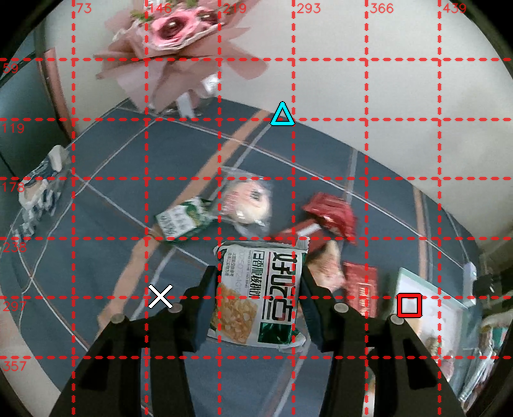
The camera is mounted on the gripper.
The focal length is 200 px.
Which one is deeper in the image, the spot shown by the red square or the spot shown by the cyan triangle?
the spot shown by the cyan triangle
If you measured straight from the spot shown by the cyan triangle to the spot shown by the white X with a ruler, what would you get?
44.1 cm
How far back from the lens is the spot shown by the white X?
20.0 cm
